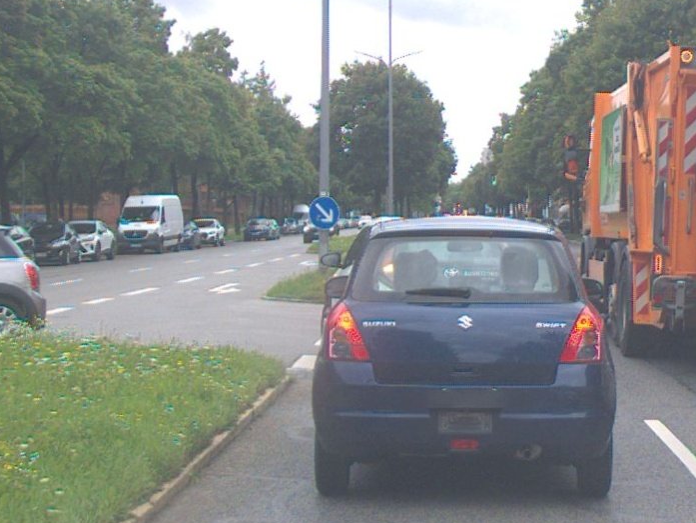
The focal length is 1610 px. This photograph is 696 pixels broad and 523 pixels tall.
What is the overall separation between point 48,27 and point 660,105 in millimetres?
41706

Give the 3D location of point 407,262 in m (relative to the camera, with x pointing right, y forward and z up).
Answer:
(0.33, 8.90, -0.01)

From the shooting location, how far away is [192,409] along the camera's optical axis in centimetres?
1048

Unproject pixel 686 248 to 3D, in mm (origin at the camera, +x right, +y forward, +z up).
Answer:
(3301, 15493, 112)

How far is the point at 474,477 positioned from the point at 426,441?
0.63m

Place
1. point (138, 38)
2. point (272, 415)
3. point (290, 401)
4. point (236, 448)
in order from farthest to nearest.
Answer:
point (138, 38), point (290, 401), point (272, 415), point (236, 448)

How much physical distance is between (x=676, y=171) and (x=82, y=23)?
166 ft

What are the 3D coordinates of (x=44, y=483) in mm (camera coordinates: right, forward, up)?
(-1350, 7443, -943)

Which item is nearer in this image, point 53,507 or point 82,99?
point 53,507

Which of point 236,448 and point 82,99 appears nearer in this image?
point 236,448

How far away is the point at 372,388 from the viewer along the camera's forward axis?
8.58 m

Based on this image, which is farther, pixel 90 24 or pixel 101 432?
pixel 90 24

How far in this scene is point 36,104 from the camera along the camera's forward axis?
2219 inches

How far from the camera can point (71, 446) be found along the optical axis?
8.70 metres

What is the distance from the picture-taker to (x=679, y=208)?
15.5m

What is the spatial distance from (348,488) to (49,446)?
1.57m

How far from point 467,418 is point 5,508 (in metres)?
2.59

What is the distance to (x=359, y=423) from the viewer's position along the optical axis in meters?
8.64

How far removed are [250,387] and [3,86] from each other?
138 feet

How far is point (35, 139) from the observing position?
207ft

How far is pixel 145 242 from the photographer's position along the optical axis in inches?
2932

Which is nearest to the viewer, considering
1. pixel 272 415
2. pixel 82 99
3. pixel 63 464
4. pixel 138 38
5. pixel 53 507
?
pixel 53 507

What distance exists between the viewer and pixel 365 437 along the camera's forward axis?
856cm
